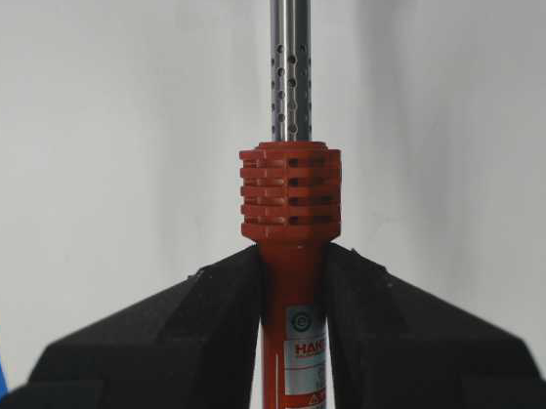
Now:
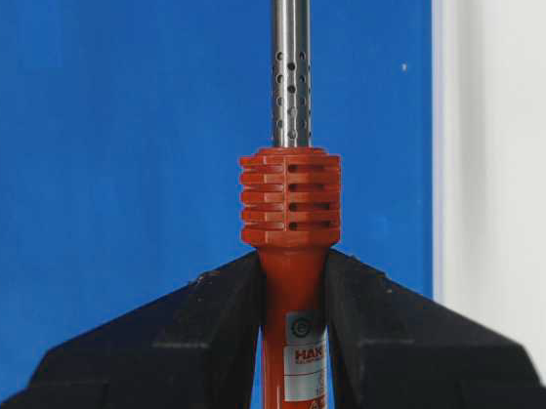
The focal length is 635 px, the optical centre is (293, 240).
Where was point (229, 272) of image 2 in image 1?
on the gripper
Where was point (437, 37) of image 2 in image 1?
out of view
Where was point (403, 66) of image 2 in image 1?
out of view
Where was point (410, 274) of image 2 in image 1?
out of view
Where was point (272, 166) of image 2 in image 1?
moved
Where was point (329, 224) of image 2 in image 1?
moved
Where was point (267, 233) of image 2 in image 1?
moved
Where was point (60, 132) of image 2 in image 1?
out of view
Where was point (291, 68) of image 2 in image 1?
moved
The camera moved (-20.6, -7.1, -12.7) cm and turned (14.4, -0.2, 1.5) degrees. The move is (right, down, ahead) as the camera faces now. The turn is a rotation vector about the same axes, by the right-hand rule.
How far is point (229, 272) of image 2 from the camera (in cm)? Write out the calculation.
In image 1: it moves with the camera, so can't triangulate
Depth ≈ 12.8 cm
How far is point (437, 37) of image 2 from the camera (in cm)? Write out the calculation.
In image 1: out of view, so can't triangulate
Depth ≈ 31.1 cm
